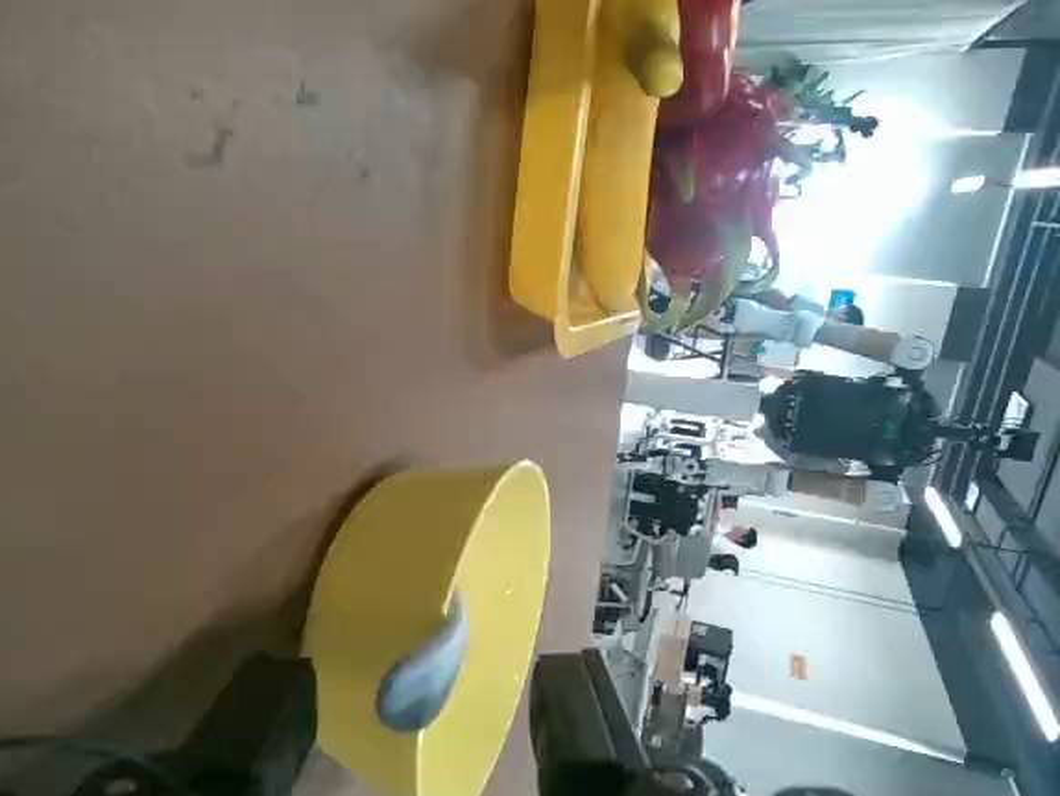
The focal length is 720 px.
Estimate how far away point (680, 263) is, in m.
0.42
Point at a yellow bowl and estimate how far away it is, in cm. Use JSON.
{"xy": [434, 530], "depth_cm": 19.5}
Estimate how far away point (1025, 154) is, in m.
5.08
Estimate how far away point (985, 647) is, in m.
5.28
